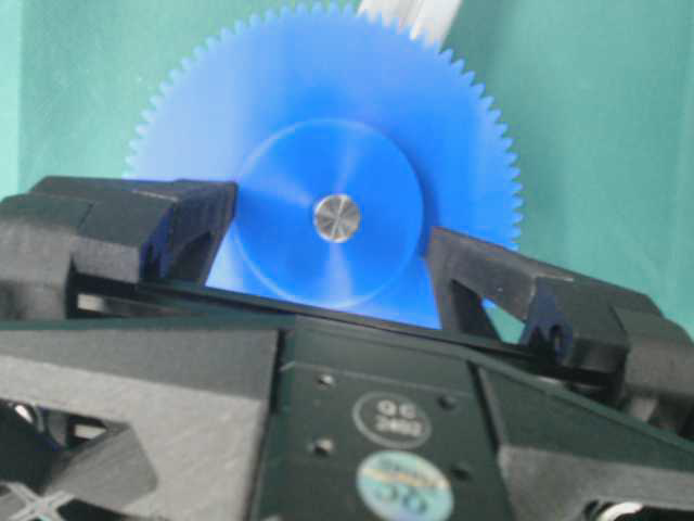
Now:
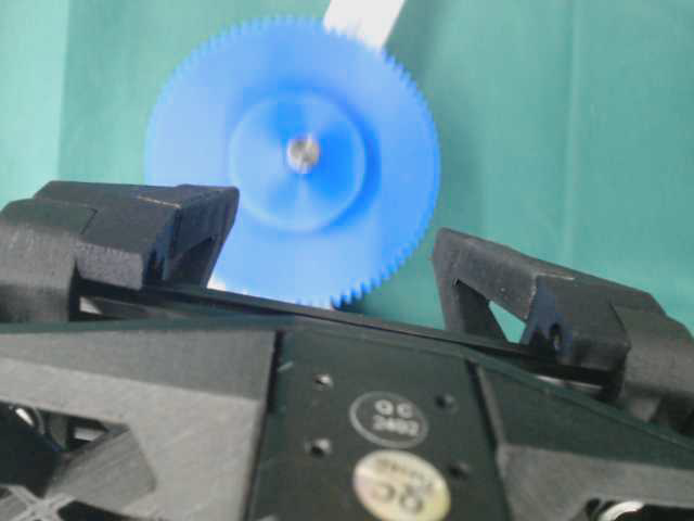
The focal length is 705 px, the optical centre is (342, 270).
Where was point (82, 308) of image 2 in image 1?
moved
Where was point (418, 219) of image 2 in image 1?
hidden
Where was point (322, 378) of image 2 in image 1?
moved
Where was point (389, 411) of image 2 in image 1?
moved
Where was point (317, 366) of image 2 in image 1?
moved
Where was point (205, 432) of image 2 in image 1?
moved
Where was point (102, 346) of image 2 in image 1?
moved
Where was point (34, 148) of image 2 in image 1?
out of view
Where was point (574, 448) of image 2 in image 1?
on the gripper
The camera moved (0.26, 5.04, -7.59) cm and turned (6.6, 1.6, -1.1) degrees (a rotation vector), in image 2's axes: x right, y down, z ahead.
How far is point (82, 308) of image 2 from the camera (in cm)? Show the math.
Same point in image 1: it moved, so can't triangulate
Depth ≈ 12.1 cm
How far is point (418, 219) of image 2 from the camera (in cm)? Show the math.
Same point in image 1: hidden, so can't triangulate
Depth ≈ 30.2 cm
